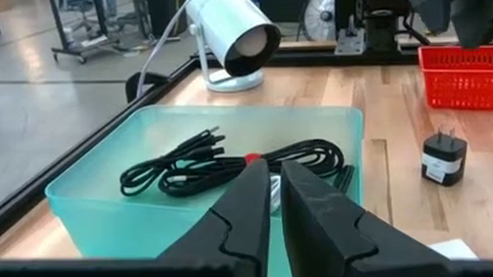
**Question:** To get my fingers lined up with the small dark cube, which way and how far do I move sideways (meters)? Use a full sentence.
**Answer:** The off-center distance of the small dark cube from the gripper centerline is 0.199 m right.

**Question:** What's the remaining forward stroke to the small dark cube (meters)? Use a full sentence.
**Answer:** Along where the gripper points, the separation between its tips and the small dark cube is 0.265 m.

